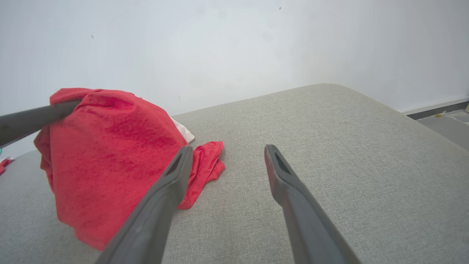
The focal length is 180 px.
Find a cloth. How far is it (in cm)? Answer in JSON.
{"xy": [108, 149], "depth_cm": 19.7}
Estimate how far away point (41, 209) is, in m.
0.267
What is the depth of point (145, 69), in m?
0.580
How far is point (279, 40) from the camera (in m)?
0.573
